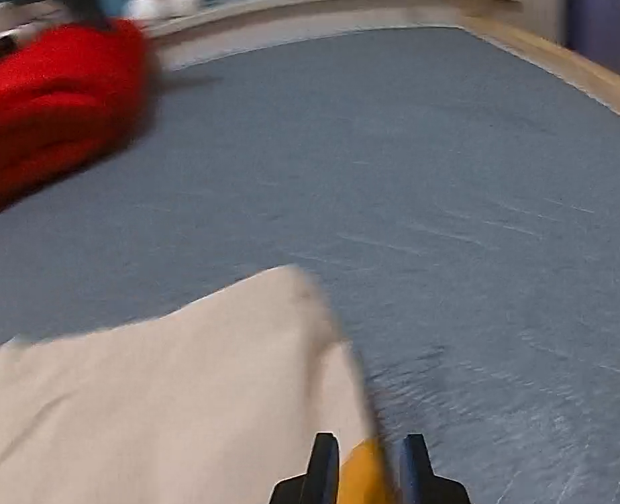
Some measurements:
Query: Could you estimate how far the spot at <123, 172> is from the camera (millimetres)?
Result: About 564 millimetres
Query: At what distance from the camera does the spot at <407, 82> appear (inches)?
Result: About 26.1 inches
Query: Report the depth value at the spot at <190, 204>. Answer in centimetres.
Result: About 45.1 centimetres
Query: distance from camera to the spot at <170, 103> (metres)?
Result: About 0.766 metres
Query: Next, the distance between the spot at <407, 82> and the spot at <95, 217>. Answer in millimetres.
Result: About 529 millimetres
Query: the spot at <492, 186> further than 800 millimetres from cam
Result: No
